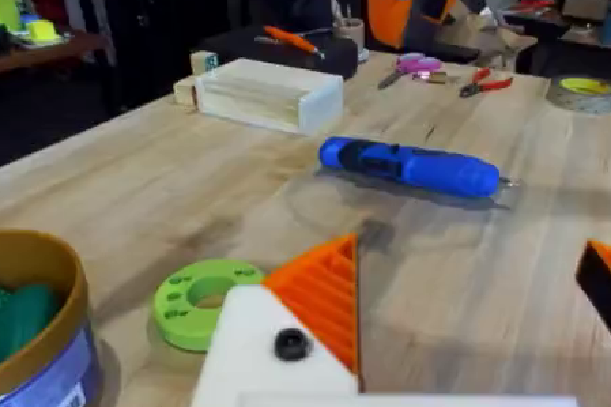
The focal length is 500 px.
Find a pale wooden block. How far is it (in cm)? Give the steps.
Location: (268, 94)
Edge pixels: (197, 82), (341, 108)
Apparent size = √((341 - 197)² + (108 - 82)²) = 146 px
Actual size ≈ 21.4 cm
Distance from the camera = focal length × actual size / apparent size = 500 × 21.4 / 146 = 73.3 cm
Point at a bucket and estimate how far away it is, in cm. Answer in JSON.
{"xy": [52, 376], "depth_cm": 25.2}
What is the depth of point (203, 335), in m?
0.349
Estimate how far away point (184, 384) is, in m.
0.337
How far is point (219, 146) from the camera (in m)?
0.645
